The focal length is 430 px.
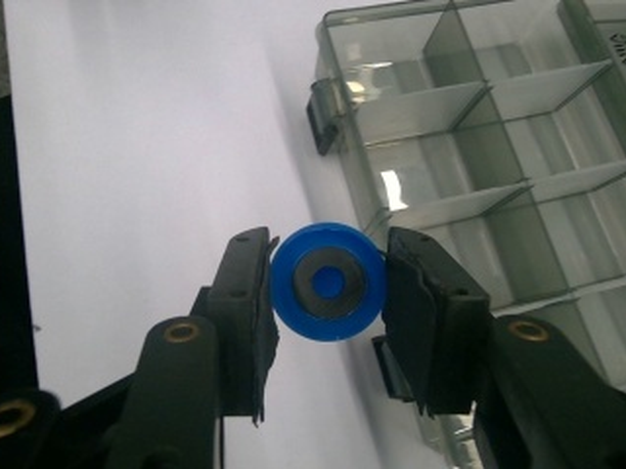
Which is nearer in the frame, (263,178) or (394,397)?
(394,397)

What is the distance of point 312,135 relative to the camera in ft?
0.725

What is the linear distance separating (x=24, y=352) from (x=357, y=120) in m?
0.236

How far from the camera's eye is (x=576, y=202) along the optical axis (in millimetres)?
228

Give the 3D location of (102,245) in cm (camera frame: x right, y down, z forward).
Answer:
(-9.7, 0.5, 19.2)

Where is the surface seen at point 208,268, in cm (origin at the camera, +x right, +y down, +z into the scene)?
(-4.9, 1.6, 19.5)

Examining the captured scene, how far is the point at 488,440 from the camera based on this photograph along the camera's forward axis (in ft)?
0.217

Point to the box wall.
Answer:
(337, 59)

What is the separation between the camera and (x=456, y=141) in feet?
0.745

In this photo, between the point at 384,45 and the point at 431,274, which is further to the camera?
the point at 384,45

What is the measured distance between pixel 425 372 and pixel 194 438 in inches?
1.69

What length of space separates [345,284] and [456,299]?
2.5 cm

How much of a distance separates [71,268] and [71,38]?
0.126m

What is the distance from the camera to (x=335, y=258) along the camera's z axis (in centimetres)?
8.8

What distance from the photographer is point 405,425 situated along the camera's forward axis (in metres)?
0.188

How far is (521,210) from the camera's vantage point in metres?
0.186

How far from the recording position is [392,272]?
0.088m

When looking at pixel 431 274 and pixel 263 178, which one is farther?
pixel 263 178
